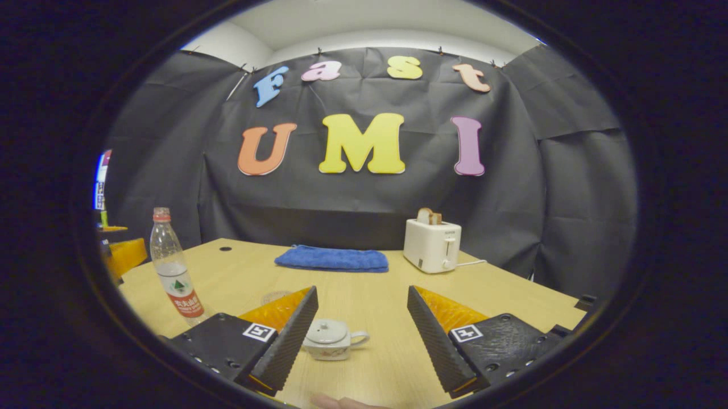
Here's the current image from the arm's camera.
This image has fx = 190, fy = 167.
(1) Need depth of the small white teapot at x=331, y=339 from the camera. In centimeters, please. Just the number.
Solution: 14.7
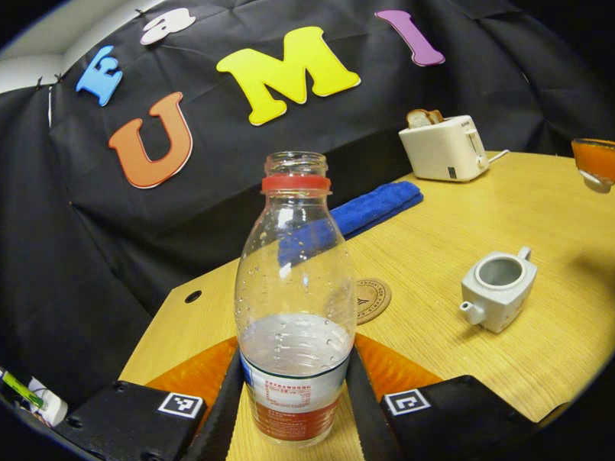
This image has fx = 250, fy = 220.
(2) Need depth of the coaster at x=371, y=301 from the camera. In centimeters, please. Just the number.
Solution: 27.8
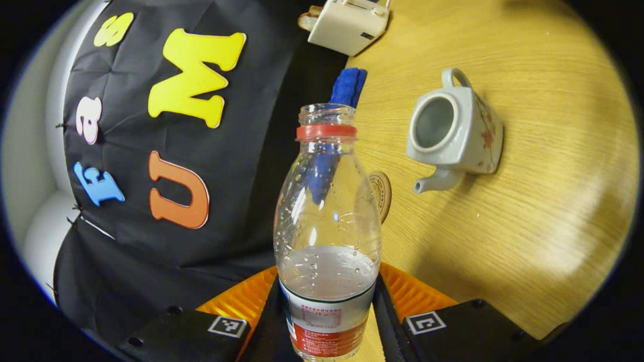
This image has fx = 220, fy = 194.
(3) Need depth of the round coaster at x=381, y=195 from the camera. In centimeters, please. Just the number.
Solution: 27.9
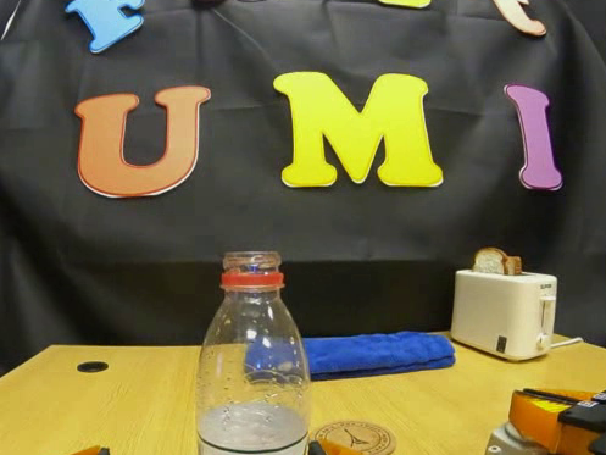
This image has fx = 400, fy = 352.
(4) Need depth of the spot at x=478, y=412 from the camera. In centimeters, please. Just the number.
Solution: 38.0
